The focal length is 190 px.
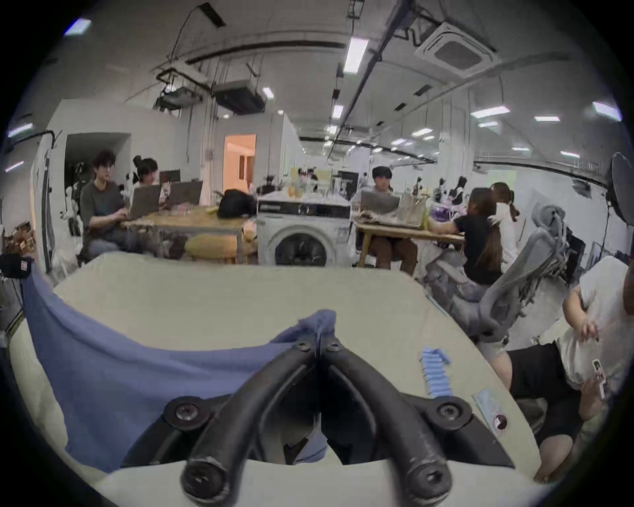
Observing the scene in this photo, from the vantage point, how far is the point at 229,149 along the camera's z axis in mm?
5140

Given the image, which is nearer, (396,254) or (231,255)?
(231,255)

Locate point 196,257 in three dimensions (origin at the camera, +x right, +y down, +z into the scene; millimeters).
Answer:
(-913, 29, 1246)

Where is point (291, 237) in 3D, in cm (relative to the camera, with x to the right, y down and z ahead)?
(-16.7, -10.5, 121.9)

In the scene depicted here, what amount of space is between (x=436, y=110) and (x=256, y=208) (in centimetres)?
728.8

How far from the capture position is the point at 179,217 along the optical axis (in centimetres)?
101.7

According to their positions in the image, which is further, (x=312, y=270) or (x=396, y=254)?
(x=396, y=254)

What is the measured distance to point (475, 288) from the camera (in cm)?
86.8

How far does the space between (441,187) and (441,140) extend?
2269 millimetres

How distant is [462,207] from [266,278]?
397.3 cm

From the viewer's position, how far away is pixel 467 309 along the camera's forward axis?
2.868 feet

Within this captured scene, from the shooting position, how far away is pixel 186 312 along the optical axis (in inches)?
20.31

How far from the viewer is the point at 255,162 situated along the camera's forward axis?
5.384 meters

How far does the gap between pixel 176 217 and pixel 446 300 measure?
5.961ft

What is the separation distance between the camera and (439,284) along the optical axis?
110.1 centimetres

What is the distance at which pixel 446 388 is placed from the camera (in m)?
0.318

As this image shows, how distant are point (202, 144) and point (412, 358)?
6.580 meters

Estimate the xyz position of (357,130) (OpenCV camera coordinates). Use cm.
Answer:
(161.2, -492.4, 637.5)

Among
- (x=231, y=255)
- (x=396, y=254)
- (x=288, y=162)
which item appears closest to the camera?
(x=231, y=255)

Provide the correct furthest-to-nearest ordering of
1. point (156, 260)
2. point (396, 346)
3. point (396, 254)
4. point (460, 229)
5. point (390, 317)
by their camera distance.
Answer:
point (396, 254) > point (460, 229) > point (156, 260) > point (390, 317) > point (396, 346)

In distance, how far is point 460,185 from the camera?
9.628ft

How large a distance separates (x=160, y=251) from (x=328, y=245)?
1.415 meters
